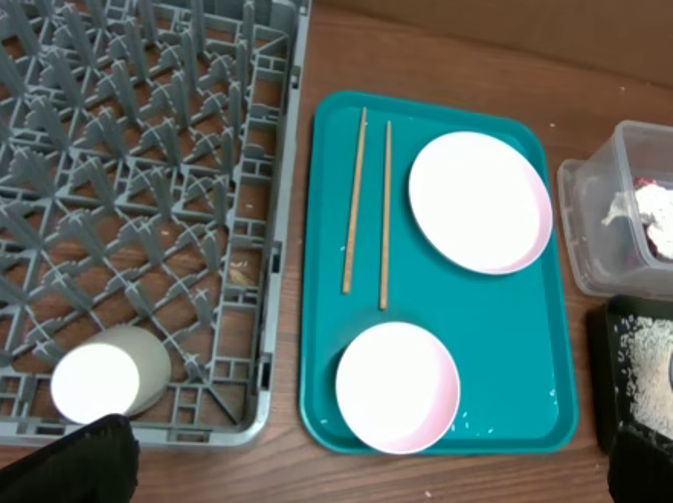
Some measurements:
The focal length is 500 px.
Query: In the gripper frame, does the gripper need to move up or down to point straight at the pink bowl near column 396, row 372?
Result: down
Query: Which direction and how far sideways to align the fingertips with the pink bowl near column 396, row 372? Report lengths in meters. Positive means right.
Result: 0.020
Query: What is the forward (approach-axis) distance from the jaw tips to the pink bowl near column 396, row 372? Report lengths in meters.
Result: 0.318
